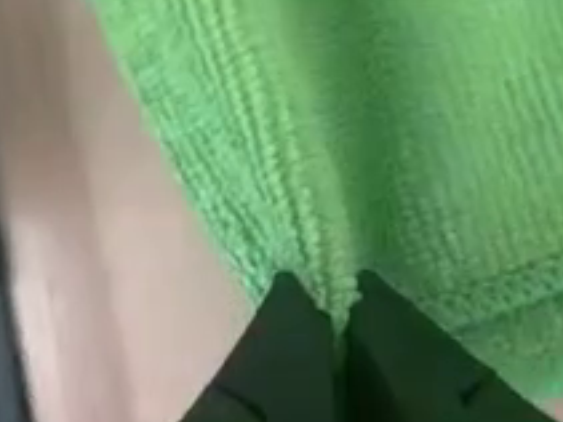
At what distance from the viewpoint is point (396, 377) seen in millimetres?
77

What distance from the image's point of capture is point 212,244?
0.477ft

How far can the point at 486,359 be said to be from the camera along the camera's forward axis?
116mm

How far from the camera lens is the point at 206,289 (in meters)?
0.146

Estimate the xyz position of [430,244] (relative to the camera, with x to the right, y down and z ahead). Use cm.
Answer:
(2.0, 0.4, 11.7)

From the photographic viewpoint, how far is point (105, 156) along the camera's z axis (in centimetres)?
15.3

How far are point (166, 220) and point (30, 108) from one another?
36 millimetres

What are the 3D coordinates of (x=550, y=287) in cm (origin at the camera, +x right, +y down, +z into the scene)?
(3.5, 1.0, 11.5)

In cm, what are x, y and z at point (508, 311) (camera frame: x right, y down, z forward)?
(2.9, 1.3, 11.6)

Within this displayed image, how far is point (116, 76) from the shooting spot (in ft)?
0.501

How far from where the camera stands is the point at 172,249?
148 millimetres

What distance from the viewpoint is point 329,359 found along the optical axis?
8.3 cm

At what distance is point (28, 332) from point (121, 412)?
0.079 feet

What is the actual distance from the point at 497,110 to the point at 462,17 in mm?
14

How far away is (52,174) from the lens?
0.158 m

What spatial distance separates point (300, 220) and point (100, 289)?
0.199 ft
